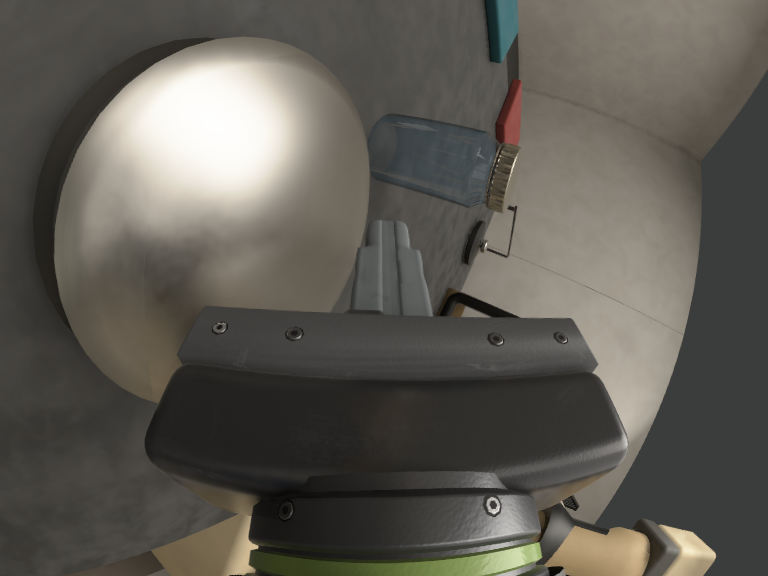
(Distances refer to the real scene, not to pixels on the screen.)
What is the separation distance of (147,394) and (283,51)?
15.1cm

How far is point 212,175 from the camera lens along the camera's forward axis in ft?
0.293

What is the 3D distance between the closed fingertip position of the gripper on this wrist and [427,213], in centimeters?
34.7

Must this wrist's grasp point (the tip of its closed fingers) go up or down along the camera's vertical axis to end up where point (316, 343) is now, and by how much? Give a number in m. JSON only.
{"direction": "down", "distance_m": 0.040}

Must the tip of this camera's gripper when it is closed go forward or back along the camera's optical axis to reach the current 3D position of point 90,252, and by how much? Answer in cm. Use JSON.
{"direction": "back", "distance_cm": 10.2}

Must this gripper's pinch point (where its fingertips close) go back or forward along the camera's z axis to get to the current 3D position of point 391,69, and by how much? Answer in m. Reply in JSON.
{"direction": "forward", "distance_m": 0.090}

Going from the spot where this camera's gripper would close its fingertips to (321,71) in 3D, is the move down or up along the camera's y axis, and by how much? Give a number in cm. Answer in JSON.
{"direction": "up", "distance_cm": 7.0}

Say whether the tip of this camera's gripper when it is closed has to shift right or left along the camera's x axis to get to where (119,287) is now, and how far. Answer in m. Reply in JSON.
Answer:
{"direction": "left", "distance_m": 0.086}

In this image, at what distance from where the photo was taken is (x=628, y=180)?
3.326 meters

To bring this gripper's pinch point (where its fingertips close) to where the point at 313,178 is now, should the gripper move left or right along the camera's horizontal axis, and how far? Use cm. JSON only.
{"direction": "left", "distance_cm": 3.4}

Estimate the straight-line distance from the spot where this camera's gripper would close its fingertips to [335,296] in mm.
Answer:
57

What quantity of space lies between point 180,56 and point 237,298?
9.9cm

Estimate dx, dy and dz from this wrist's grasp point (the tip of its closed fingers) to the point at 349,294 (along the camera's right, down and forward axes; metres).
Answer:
(-0.043, 0.035, 0.206)

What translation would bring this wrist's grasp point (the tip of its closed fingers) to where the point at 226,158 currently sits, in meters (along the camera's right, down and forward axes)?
(-0.057, -0.018, -0.071)

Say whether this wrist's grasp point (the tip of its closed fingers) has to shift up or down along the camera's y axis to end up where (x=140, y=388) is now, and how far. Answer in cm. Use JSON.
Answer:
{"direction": "down", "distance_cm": 6.8}

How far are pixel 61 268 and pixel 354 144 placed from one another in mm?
143

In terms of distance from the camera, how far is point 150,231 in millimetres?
76

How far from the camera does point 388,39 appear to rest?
0.738 feet

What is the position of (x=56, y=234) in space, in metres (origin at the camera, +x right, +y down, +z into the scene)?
(-0.096, -0.016, 0.051)

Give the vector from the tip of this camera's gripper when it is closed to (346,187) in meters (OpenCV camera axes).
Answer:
(-0.022, -0.027, -0.002)
